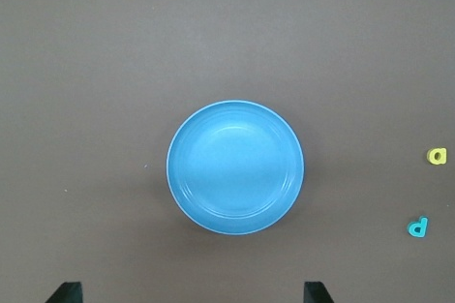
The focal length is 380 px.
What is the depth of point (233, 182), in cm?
56.0
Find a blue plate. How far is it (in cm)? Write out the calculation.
Pixel: (235, 156)
Endpoints: (166, 167), (303, 167)
Size in the image = 303 - 166 = 137 px
True size ≈ 19.7 cm
Distance = focal length · true size / size in the image = 380 · 19.7 / 137 = 54.6 cm
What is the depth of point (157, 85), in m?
0.549
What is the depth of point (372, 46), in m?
0.537
